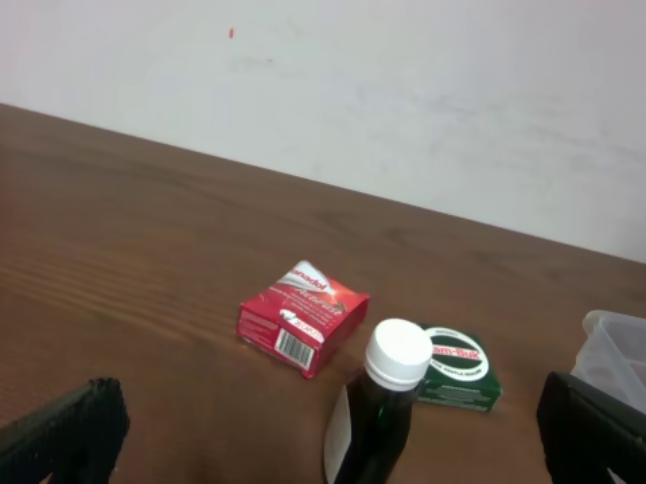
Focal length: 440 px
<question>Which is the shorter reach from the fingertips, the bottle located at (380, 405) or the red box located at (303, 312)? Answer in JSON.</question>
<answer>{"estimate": "bottle"}</answer>
